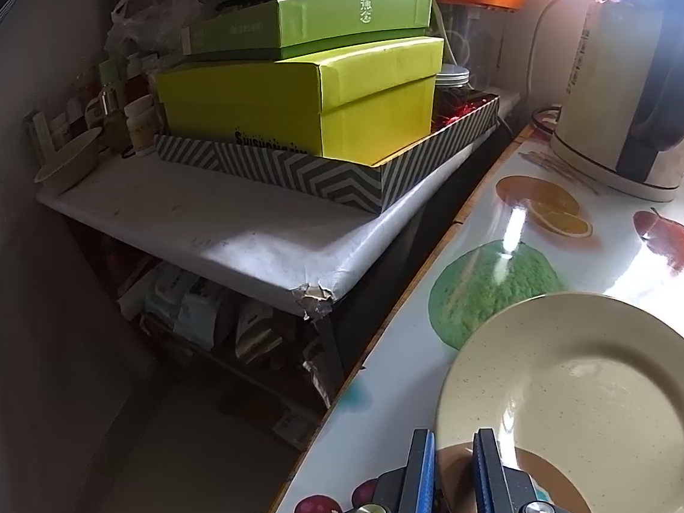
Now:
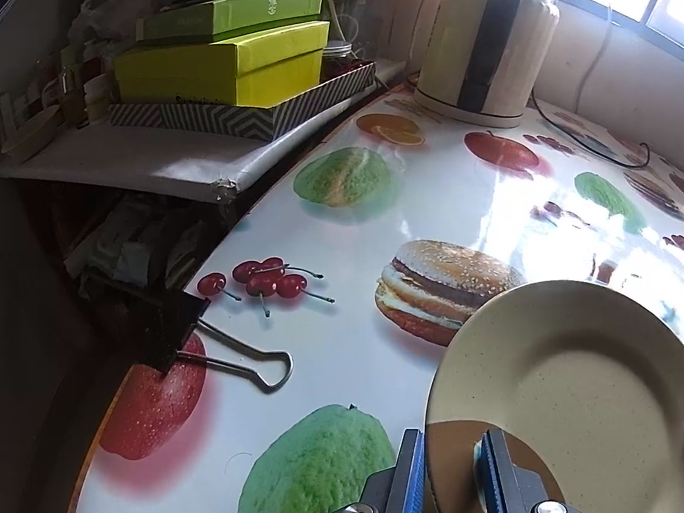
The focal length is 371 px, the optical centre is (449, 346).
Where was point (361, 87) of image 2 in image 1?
[483, 129]
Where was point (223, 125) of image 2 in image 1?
[304, 181]
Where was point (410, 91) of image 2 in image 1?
[544, 138]
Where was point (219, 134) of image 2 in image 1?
[298, 193]
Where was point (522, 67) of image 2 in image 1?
out of view
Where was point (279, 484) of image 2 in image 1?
out of view
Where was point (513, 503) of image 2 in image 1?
on the gripper
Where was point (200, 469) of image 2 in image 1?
out of view
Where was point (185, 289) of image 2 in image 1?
out of view
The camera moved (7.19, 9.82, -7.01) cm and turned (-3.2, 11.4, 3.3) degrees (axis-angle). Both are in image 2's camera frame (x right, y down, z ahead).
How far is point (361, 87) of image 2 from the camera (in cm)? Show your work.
Same point in image 1: (483, 129)
Lens distortion: too large to triangulate
Estimated depth: about 38.8 cm
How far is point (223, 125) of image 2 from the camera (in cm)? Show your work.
Same point in image 1: (304, 181)
Lens distortion: too large to triangulate
Estimated depth: about 26.9 cm
